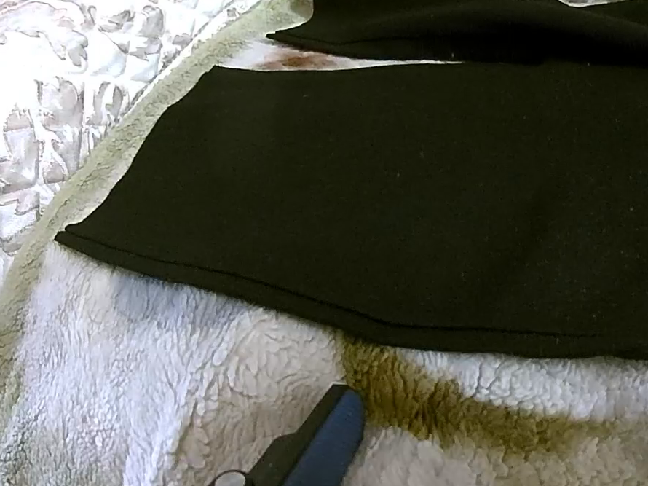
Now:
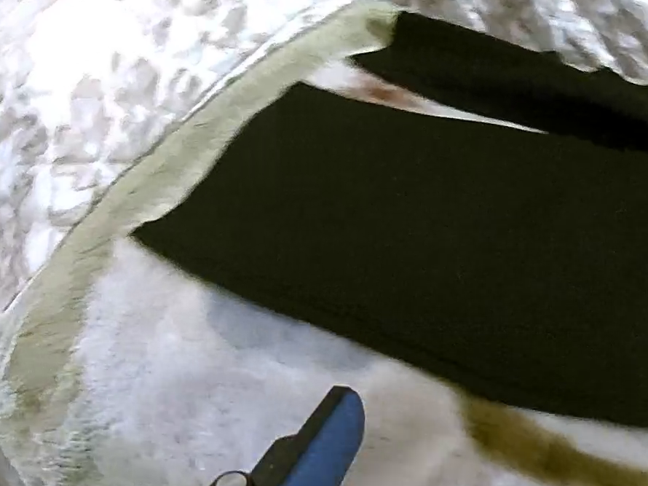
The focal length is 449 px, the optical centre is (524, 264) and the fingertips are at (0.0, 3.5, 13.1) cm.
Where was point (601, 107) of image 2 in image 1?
[548, 28]
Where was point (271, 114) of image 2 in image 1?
[188, 103]
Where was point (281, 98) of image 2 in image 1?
[196, 85]
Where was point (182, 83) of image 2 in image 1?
[107, 96]
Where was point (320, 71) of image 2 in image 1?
[239, 54]
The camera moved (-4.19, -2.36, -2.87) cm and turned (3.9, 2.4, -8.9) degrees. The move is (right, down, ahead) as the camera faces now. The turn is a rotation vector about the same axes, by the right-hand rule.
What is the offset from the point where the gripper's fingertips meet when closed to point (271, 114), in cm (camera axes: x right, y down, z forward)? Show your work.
In image 1: (188, 103)
Lens distortion: too large to triangulate
Depth by eye ≈ 21.8 cm
Right of the camera ≈ -14.5 cm
Down from the camera ≈ -8.6 cm
Offset = (right, down, depth) − fingertips = (-14.5, -8.6, 21.8) − (0.0, 3.5, 13.1) = (-14.5, -12.1, 8.7) cm
Between the fingers? no
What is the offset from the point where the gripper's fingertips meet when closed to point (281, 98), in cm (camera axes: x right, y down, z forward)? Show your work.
In image 1: (196, 85)
Lens distortion: too large to triangulate
Depth by eye ≈ 23.1 cm
Right of the camera ≈ -14.8 cm
Down from the camera ≈ -10.2 cm
Offset = (right, down, depth) − fingertips = (-14.8, -10.2, 23.1) − (0.0, 3.5, 13.1) = (-14.8, -13.7, 10.0) cm
Between the fingers? no
